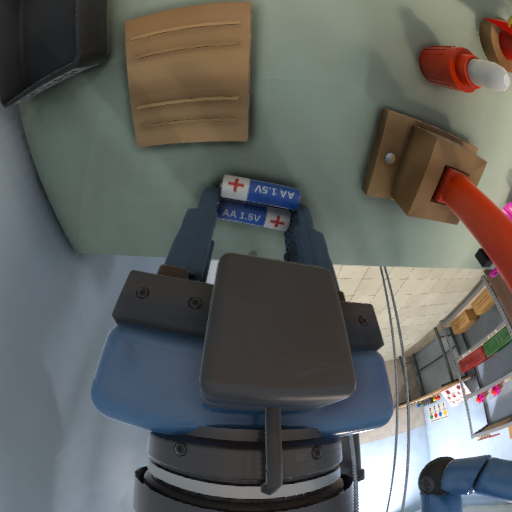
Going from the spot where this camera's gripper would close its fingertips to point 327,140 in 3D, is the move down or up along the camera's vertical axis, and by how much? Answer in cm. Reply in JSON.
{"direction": "up", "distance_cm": 4.0}

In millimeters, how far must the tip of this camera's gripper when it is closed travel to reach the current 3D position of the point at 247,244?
37

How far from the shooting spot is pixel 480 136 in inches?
3.74

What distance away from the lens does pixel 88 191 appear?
14.6cm

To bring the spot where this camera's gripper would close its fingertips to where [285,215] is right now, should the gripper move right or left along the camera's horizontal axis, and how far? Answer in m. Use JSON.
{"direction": "right", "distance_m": 0.021}

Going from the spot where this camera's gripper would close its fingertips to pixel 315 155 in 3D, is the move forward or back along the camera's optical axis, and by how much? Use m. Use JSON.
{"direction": "back", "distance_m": 0.026}

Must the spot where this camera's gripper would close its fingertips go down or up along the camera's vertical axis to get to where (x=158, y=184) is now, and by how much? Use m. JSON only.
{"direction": "up", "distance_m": 0.020}

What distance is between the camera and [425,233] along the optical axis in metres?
0.17

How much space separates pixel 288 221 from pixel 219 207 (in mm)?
46

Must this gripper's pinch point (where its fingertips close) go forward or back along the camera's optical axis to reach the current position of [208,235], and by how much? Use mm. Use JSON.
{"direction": "back", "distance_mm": 48}

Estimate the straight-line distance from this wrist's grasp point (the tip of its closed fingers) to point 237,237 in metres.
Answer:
0.03

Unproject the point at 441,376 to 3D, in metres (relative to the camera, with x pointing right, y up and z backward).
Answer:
(2.551, -1.657, -2.044)

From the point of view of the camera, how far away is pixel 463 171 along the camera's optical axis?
8.8 centimetres

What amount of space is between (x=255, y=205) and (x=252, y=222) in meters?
0.01

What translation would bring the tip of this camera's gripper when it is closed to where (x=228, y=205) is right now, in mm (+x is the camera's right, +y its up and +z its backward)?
(-17, 2, 12)

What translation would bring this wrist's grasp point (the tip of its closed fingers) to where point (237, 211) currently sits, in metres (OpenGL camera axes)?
(-0.011, -0.002, 0.011)

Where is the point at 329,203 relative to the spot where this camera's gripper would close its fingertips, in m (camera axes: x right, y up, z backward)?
(0.054, 0.007, 0.001)

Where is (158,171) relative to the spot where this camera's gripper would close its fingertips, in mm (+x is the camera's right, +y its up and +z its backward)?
(-66, 27, 17)

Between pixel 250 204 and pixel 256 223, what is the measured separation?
1.3cm

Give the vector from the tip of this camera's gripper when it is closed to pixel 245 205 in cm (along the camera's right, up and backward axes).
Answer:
(-0.6, 0.2, 1.0)
